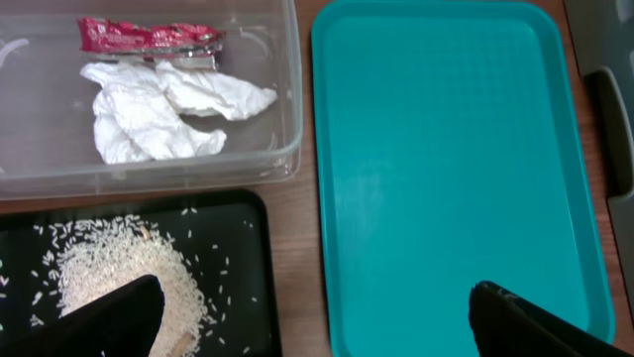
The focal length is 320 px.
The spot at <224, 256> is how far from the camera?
318 millimetres
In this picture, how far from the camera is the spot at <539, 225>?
359 millimetres
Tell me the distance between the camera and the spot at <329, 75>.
363 millimetres
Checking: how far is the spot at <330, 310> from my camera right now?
311 millimetres
